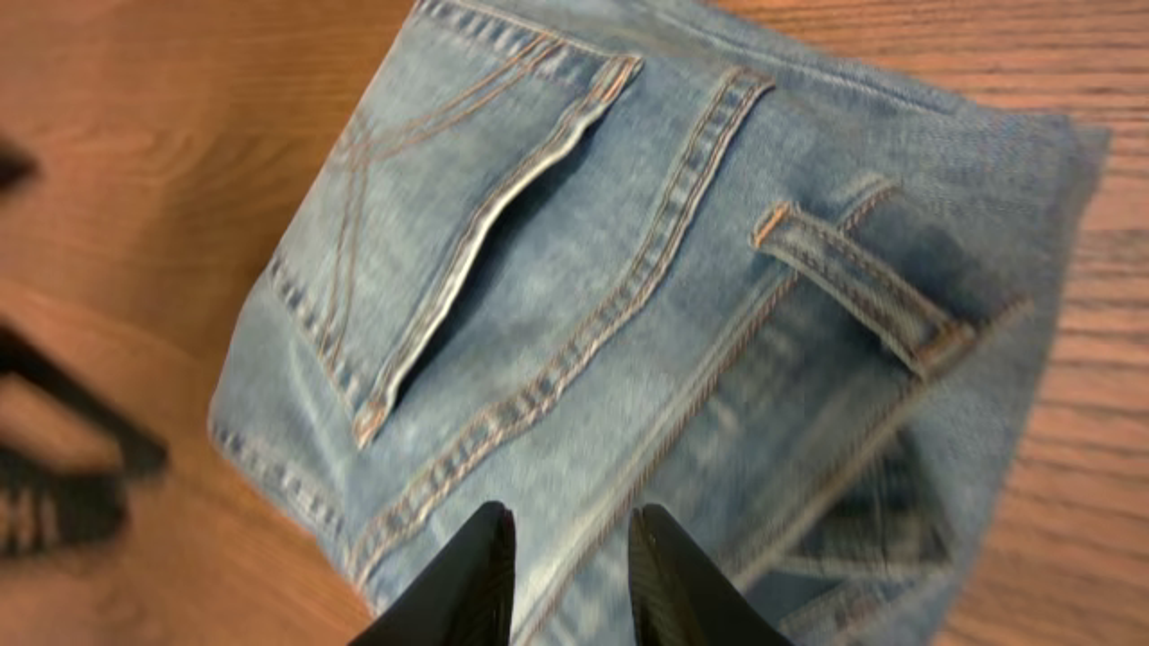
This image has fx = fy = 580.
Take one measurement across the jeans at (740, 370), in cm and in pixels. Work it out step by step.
Real size ≈ 29.7 cm
Opposite edges: (289, 230), (1010, 455)
Size in the image = √((1010 − 289)² + (455 − 230)²) = 755 px
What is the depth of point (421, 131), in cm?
25.4
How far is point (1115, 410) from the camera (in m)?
0.145
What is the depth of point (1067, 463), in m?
0.149
